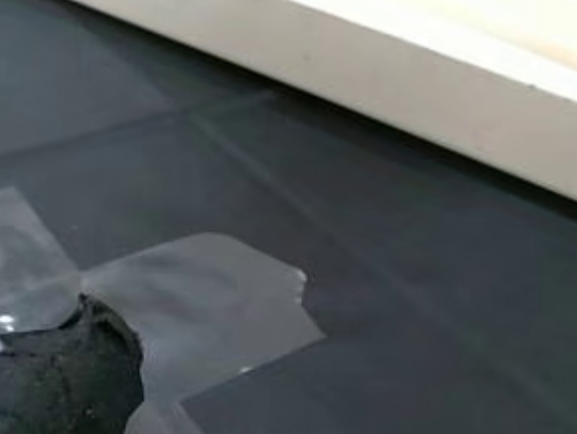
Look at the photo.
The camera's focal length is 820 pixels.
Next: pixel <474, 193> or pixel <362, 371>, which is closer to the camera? Pixel <362, 371>.
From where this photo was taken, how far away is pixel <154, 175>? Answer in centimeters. 25.6 cm.
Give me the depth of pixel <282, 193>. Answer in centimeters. 25.4 cm.
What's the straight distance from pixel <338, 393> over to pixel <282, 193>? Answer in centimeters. 8.4 cm.
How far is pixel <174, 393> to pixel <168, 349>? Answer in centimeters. 1.4 cm.
